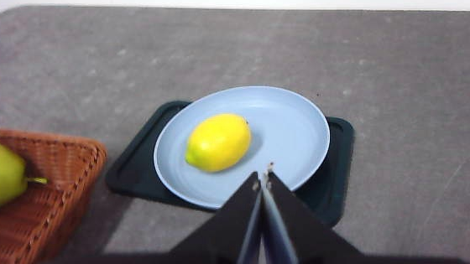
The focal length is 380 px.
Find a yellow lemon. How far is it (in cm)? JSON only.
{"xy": [218, 142], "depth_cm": 39.2}
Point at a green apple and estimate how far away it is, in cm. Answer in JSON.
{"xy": [4, 175], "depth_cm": 38.6}
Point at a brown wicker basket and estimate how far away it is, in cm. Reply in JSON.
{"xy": [47, 188], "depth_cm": 43.1}
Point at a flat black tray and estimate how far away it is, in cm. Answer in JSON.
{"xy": [336, 161], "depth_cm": 42.4}
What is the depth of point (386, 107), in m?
0.500
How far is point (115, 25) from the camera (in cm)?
79.7
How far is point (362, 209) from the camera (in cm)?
37.9
